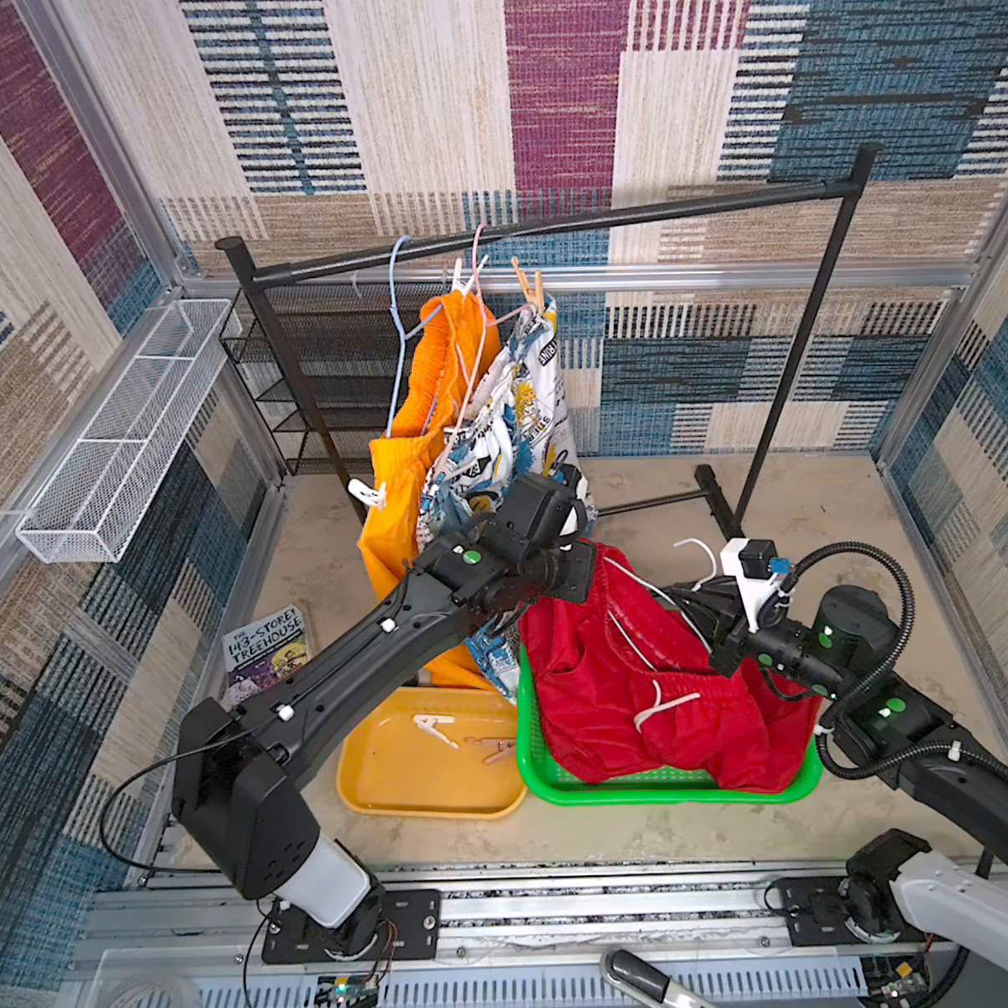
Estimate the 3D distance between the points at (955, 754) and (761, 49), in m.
0.783
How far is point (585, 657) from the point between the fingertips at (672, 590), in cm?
15.5
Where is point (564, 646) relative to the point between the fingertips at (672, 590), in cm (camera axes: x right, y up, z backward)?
-12.2, -8.0, -7.9
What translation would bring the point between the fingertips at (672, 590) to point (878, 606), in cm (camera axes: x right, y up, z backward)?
15.8, 0.1, 15.3
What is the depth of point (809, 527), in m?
1.126
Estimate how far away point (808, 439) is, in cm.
124.7
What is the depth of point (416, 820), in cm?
82.0
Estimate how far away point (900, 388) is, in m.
1.159
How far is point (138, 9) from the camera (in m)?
0.710
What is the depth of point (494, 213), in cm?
89.7
